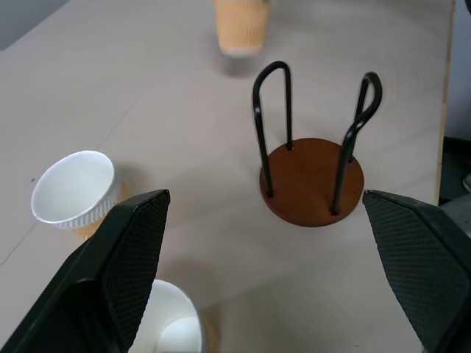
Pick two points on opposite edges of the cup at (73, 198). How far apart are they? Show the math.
Real size ≈ 7.0 cm
Endpoints: (50, 223), (110, 160)
Apparent size = √((110 − 50)² + (223 − 160)²) = 87 px
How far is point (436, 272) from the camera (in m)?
0.07
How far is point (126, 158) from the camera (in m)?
0.37
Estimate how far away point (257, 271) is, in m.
0.26
